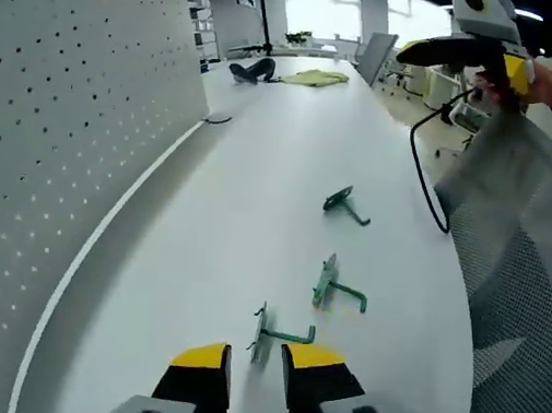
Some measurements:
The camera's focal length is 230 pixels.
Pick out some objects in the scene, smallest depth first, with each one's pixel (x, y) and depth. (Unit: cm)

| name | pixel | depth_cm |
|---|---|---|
| green metal hook | [263, 329] | 16.0 |
| green metal hook | [328, 276] | 17.0 |
| green metal hook | [340, 198] | 23.2 |
| yellow-green cloth | [309, 78] | 67.6 |

